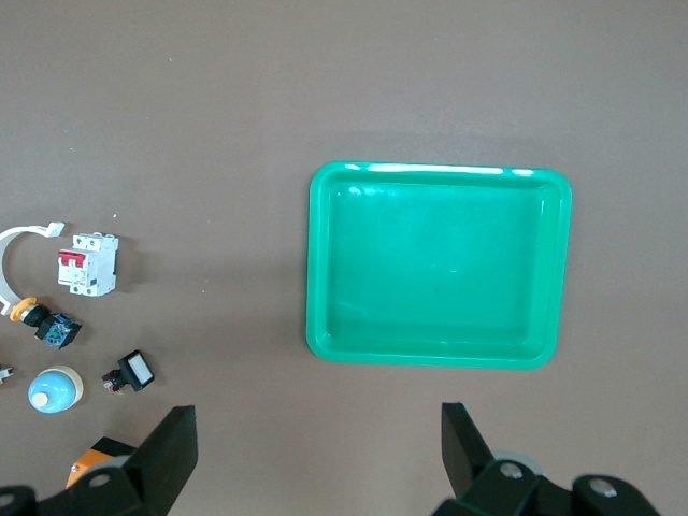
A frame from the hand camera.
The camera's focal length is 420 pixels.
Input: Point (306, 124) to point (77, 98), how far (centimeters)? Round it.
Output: Taking depth into account, point (306, 124) and point (77, 98) are 31 centimeters apart.
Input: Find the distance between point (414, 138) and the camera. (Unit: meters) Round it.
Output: Along the camera's viewing axis, point (414, 138) is 0.54 meters out.
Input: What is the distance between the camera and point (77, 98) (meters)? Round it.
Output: The distance from the camera to point (77, 98) is 0.54 meters.
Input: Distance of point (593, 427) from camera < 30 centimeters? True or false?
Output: False
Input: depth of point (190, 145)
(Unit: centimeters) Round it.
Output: In this image, the depth of point (190, 145) is roughly 55 centimeters.
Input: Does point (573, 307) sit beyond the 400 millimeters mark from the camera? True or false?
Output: True
